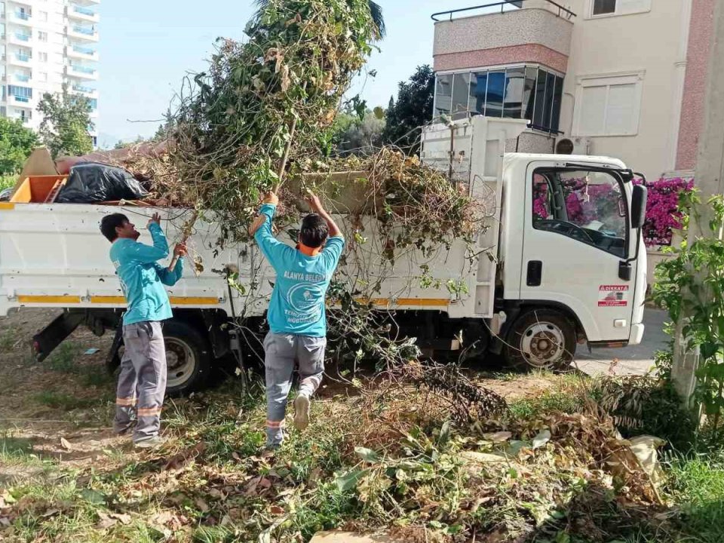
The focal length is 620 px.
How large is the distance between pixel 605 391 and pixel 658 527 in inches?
59.0

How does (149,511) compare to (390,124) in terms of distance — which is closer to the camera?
(149,511)

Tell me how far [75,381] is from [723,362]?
538 cm

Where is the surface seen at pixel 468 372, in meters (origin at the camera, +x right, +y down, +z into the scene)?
(1.08, 1.02, 6.26)

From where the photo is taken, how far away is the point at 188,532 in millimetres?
3228

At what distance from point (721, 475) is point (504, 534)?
61.4 inches

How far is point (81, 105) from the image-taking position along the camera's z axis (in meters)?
46.2

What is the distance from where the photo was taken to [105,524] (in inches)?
128

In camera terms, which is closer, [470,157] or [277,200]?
[277,200]

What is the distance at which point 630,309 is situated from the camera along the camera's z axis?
589 cm

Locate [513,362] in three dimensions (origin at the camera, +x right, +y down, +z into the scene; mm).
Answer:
(1496, 893, 6074)

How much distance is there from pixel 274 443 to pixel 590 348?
11.7 ft

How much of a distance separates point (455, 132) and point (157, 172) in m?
2.64

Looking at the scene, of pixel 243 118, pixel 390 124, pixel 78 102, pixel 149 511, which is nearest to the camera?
pixel 149 511

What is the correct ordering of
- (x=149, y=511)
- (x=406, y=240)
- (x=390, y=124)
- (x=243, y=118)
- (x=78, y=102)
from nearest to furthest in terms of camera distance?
1. (x=149, y=511)
2. (x=243, y=118)
3. (x=406, y=240)
4. (x=390, y=124)
5. (x=78, y=102)

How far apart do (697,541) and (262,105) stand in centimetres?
360

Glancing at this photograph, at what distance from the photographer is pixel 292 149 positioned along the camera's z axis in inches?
180

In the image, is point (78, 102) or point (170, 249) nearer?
point (170, 249)

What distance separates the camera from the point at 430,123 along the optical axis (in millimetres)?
6563

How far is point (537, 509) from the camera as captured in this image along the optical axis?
3.06 meters

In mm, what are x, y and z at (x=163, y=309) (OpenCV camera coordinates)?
(-1433, 274, 4534)

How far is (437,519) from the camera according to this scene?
3.05 meters

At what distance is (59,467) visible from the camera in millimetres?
4038
